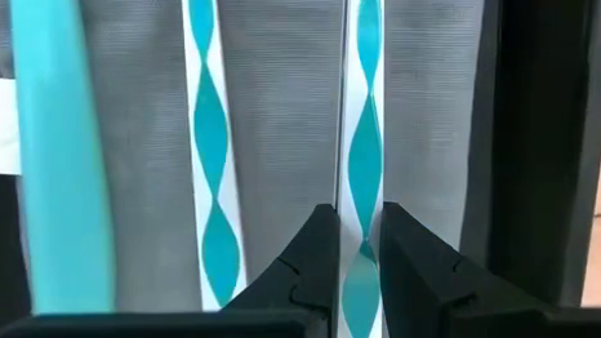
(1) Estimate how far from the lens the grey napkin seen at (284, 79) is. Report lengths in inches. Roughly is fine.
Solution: 4
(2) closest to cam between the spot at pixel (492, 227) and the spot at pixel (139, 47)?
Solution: spot at pixel (139, 47)
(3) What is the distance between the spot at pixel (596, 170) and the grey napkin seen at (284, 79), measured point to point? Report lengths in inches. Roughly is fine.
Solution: 4
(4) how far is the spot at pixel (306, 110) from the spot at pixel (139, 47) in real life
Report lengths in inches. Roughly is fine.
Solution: 2
